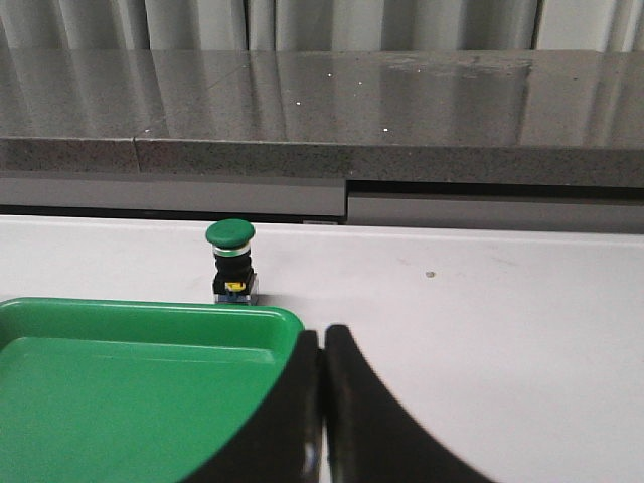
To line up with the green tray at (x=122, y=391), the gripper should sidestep left.
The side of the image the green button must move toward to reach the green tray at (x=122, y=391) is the left.
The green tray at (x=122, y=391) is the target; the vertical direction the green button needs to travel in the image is down.
